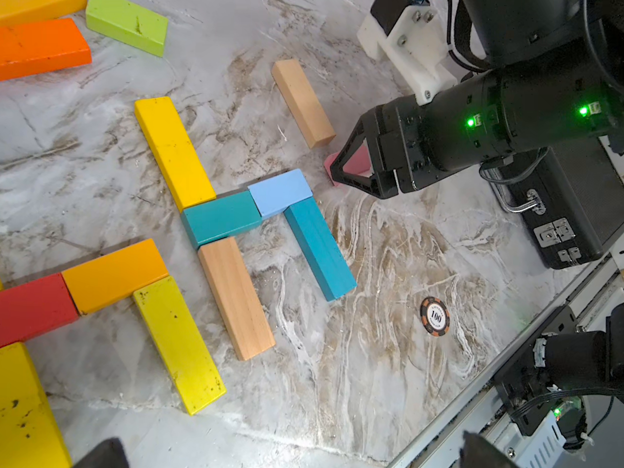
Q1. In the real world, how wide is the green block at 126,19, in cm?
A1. 3.4 cm

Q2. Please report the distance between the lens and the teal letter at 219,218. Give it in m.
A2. 0.273 m

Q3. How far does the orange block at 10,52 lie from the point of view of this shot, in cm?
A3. 24.0 cm

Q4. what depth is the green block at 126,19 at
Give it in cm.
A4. 28.5 cm

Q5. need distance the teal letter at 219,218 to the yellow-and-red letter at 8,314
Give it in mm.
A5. 145 mm

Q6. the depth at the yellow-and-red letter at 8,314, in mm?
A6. 198 mm

